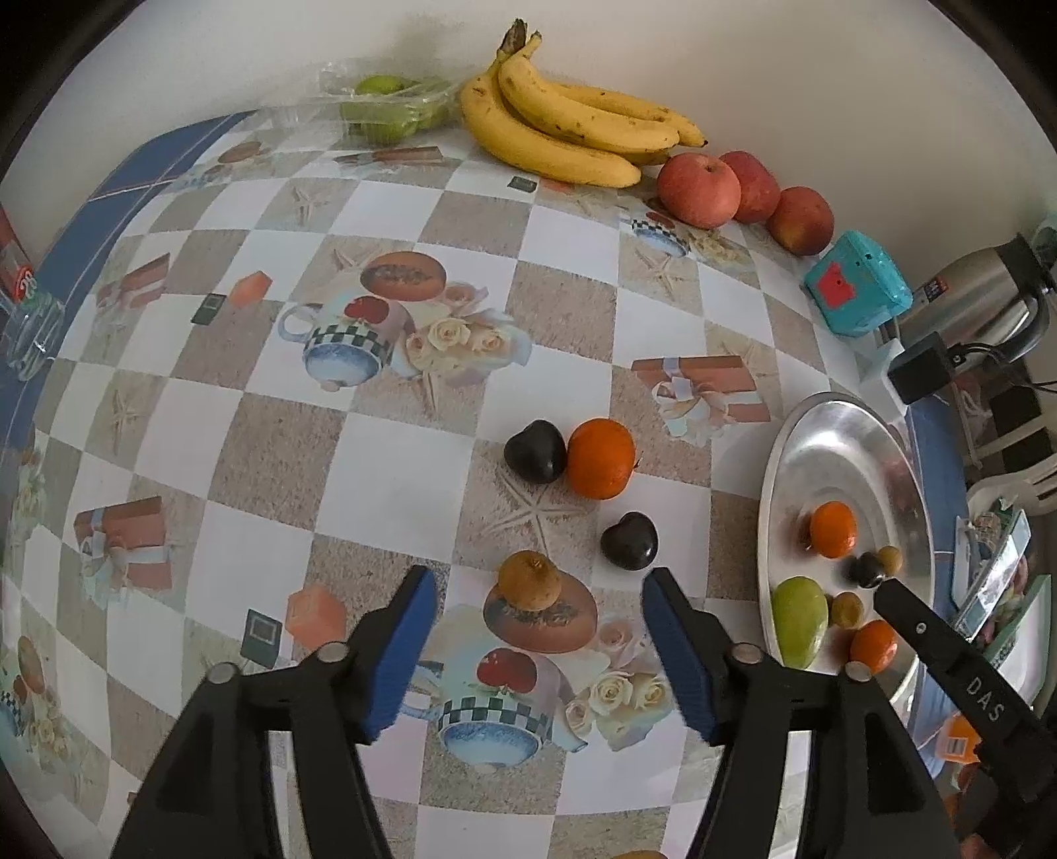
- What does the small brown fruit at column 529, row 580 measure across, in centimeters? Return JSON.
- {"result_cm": 2.6}
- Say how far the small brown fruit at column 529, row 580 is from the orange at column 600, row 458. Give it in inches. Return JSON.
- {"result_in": 2.3}
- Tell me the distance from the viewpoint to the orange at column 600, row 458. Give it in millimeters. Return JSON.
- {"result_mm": 171}
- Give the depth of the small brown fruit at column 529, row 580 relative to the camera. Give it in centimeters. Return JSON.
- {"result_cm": 15.8}
